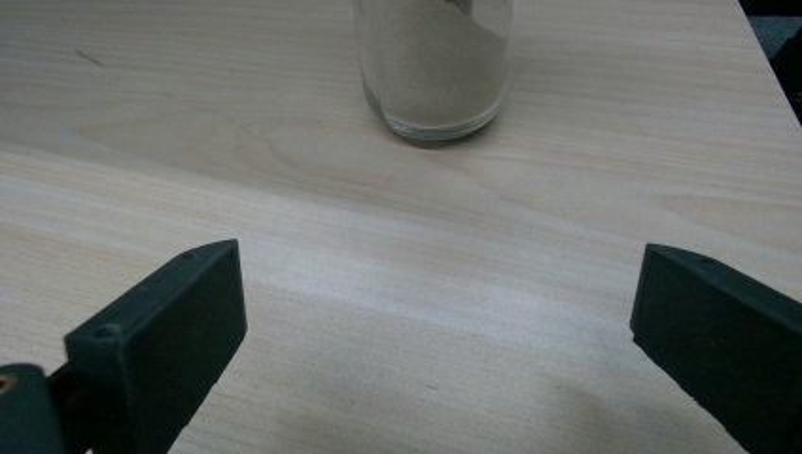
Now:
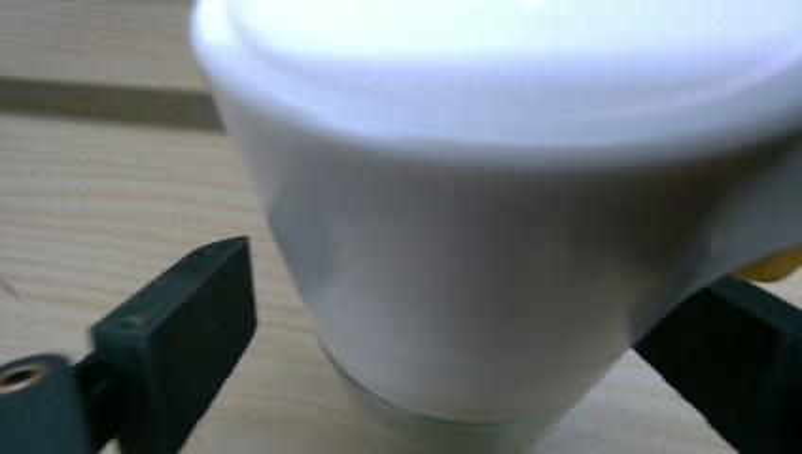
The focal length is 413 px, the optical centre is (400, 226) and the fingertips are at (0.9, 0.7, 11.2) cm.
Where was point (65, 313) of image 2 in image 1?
[141, 73]
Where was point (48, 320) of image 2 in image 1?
[128, 77]
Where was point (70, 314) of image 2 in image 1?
[145, 74]
